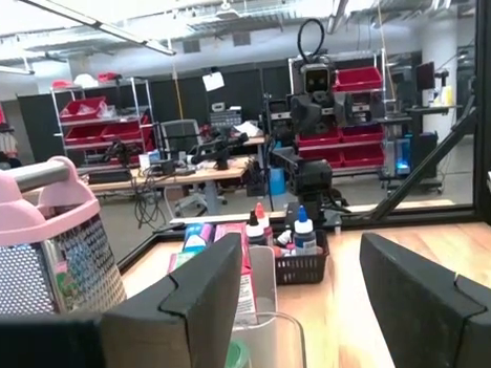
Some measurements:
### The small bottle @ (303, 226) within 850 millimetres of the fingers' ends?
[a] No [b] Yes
[b]

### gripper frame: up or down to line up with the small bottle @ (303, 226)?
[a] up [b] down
[b]

